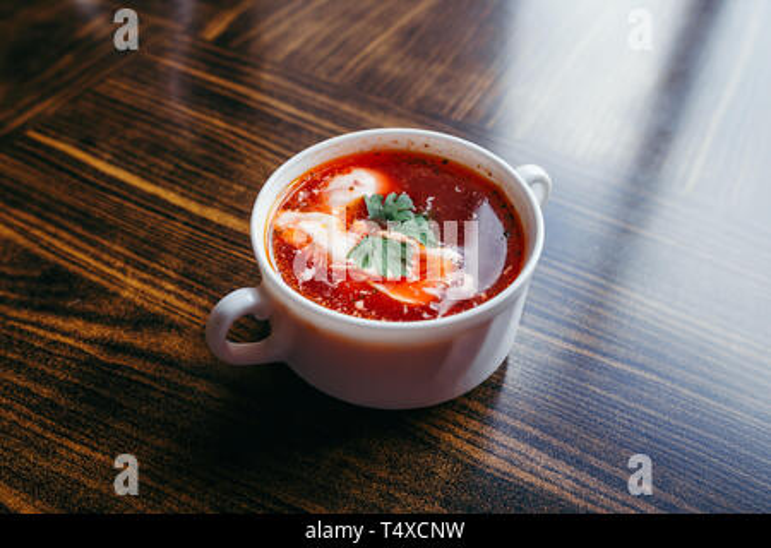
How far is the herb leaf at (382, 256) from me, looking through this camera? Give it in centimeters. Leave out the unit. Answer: 41.4
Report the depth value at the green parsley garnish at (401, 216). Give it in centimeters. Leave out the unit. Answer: 43.1
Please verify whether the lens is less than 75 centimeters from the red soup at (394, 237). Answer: Yes
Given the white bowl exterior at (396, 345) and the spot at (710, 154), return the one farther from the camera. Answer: spot at (710, 154)
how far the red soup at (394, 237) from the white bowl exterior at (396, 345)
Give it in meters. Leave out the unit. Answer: 0.060
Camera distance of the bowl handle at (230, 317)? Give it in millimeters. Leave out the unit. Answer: 391
